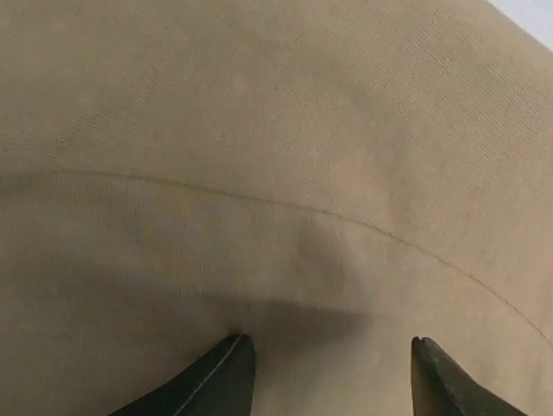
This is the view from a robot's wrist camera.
pixel x=493, y=158 camera range:
17 cm
camera-nearest of pixel x=167, y=81 and pixel x=470, y=174:
Pixel x=167, y=81
line length pixel x=434, y=222 to pixel x=251, y=60:
7 cm
lens-to-pixel x=251, y=60 distance:
14 cm
